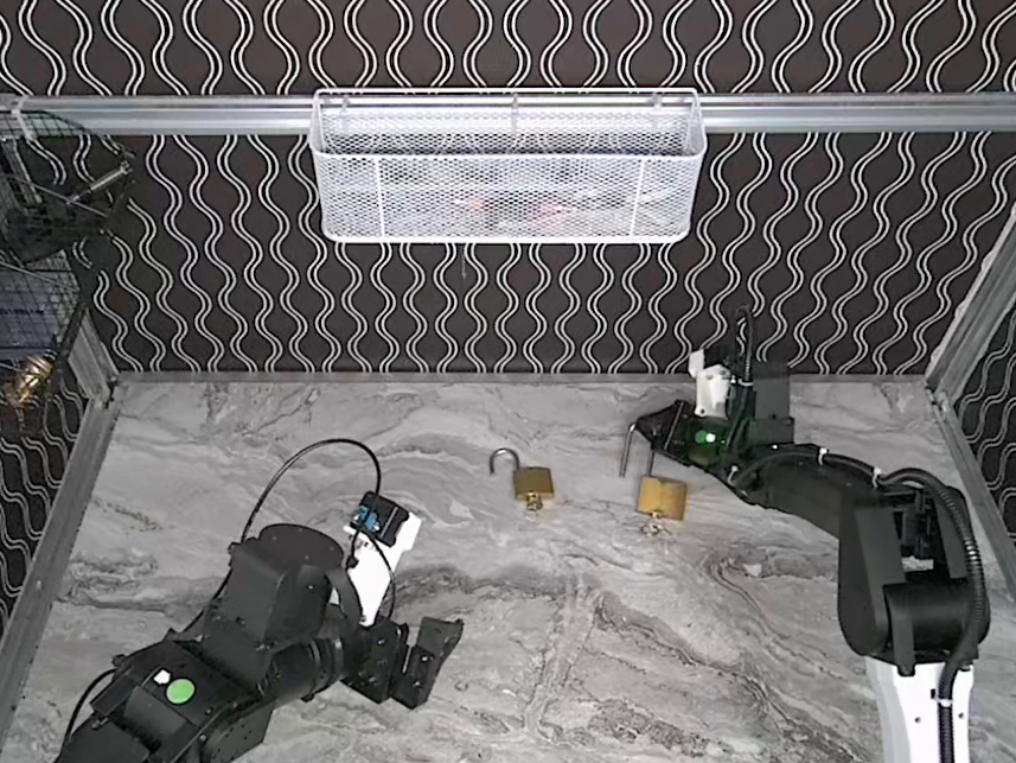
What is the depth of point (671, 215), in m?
0.915
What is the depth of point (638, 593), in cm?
101.9
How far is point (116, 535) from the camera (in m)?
1.070
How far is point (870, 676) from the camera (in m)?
0.683
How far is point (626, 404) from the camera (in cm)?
120.4
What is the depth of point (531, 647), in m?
0.975
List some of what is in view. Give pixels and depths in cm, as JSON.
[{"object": "small brass padlock", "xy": [531, 485], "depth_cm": 111.0}]
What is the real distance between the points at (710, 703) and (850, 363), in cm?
58.5
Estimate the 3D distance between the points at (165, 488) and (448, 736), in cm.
48.7
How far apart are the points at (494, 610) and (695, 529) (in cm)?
26.7
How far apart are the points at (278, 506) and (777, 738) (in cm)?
63.1
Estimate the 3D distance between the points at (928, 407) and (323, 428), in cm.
82.2
